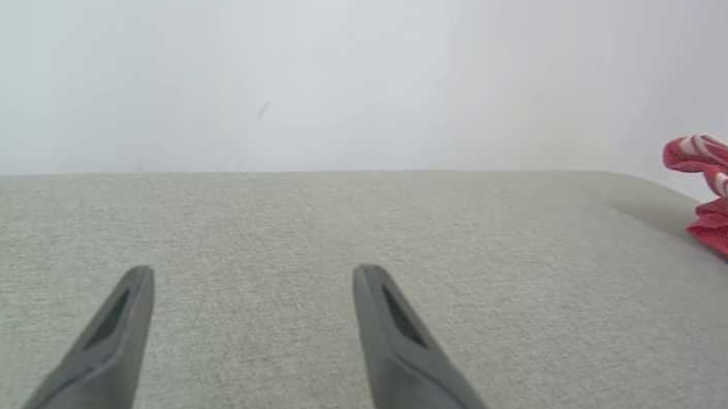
How far is the point at (98, 100) from where the picture was taken? Answer: 37.7 centimetres
How far is the point at (616, 254) from where the picture was taken? Answer: 34.0 centimetres
How far is the point at (558, 228) from where the picture was taken? Answer: 35.5 centimetres
How far is the point at (597, 104) from where the picture was taken? Answer: 70.1 centimetres
How far is the point at (96, 228) from where the picture was taken? Answer: 20.8 centimetres
How far is the point at (180, 252) from where the picture was taken? Answer: 20.8 centimetres
At what distance from the camera does the point at (597, 48) appear? Answer: 66.0 centimetres
Checking: how far is the point at (597, 104) from the point at (616, 254)? Answer: 41.4 centimetres
